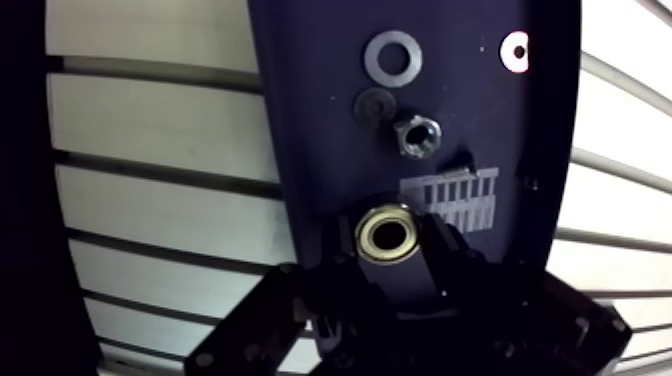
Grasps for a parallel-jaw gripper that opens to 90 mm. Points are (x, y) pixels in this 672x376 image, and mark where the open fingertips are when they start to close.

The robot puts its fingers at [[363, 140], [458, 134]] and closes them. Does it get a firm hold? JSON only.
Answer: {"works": true}

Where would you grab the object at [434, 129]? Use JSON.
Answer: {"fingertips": [[375, 158], [451, 101]]}

